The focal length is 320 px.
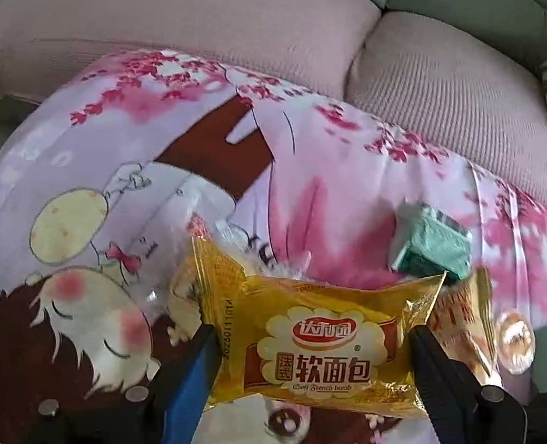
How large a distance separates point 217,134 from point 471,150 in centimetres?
30.4

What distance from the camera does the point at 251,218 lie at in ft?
0.74

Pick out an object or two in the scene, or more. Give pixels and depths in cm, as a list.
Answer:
- tablecloth (49, 148): 23.6 cm
- yellow soft-bread packet (313, 342): 9.5 cm

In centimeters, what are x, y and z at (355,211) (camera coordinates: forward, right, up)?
(24.9, 6.4, 0.9)

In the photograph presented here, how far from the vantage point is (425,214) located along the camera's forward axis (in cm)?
22.9

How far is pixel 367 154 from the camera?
0.29 m

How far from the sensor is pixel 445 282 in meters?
0.21

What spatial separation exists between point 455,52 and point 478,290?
548 mm

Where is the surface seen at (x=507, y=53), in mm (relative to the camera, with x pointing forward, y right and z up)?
(597, 588, 464)

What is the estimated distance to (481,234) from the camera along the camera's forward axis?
10.20 inches

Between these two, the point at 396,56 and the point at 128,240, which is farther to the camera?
the point at 396,56

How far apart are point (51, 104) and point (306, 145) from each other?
0.27m

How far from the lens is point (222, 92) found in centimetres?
30.3

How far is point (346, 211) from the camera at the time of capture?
247mm

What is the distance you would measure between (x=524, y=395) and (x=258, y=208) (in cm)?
26.7

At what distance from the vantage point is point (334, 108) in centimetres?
32.2

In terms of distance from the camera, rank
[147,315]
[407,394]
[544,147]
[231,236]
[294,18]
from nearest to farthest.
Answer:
[407,394] → [147,315] → [231,236] → [544,147] → [294,18]

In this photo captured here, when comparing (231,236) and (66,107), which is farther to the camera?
(66,107)
